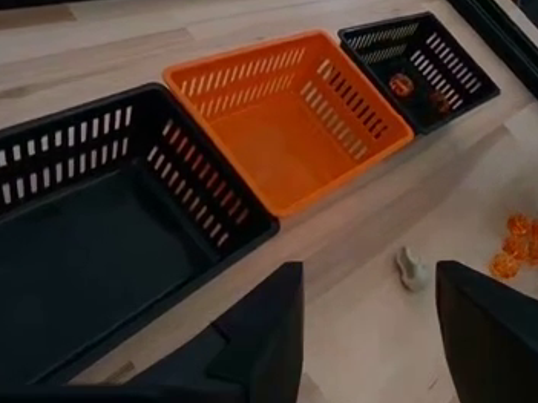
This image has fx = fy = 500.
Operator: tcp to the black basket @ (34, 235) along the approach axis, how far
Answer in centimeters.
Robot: about 14.1 cm
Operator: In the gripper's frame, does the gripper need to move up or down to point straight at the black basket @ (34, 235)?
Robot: down
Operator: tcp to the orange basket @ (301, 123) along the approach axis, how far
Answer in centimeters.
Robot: about 30.5 cm
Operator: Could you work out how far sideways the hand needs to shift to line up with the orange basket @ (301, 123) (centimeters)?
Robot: 3.8 cm to the left
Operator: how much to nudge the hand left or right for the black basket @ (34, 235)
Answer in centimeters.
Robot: 16.9 cm to the left
